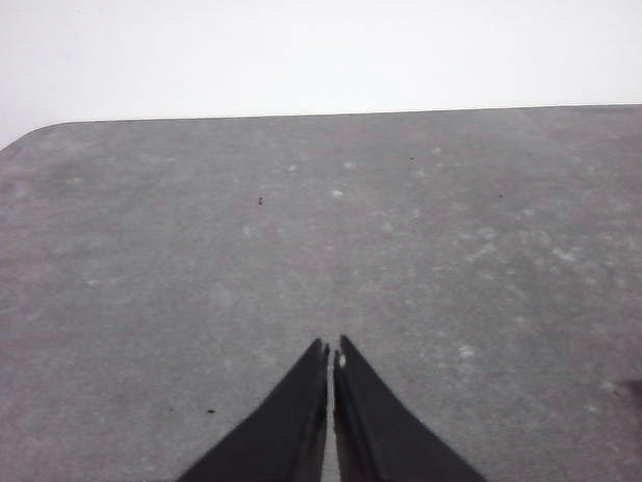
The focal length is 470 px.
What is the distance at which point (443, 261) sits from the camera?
370mm

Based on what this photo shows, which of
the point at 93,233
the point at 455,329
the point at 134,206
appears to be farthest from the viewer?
the point at 134,206

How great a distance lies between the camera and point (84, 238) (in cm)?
41.6

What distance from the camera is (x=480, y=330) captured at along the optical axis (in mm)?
302

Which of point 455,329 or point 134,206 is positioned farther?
point 134,206

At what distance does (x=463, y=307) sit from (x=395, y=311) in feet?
0.152

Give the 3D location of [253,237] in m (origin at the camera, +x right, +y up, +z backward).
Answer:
(-0.058, 0.003, -0.410)

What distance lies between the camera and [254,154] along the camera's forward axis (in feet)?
1.907

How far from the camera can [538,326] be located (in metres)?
0.303

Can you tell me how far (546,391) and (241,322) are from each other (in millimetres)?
188

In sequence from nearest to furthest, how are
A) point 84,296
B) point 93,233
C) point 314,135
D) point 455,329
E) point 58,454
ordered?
point 58,454 → point 455,329 → point 84,296 → point 93,233 → point 314,135

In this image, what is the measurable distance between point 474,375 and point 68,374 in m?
0.237

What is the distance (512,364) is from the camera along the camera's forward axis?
0.276 metres

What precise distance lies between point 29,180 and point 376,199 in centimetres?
38.2

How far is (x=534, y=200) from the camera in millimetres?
452

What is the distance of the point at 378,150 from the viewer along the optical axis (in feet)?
1.902

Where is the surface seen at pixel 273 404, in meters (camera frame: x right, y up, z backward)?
(-0.009, -0.031, -0.091)

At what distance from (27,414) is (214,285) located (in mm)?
137

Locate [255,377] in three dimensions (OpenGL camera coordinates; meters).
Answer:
(-0.038, -0.079, -0.275)

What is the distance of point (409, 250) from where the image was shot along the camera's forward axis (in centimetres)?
38.5

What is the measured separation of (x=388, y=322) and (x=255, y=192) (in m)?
0.234

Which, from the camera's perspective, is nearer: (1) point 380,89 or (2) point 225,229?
(2) point 225,229

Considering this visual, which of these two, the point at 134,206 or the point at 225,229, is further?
the point at 134,206
